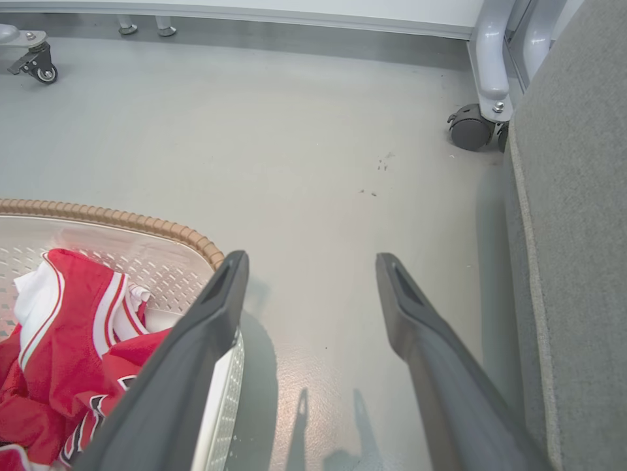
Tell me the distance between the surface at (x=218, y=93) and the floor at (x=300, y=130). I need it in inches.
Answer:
That's roughly 6.6 in.
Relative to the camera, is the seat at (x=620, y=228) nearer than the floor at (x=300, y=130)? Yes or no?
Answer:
yes
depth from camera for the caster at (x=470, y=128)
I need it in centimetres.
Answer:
Depth: 44.1 cm.
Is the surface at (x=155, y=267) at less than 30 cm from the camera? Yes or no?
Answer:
yes
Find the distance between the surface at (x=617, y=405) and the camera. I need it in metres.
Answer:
I'd estimate 0.150 m.
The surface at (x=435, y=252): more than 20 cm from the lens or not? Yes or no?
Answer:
yes
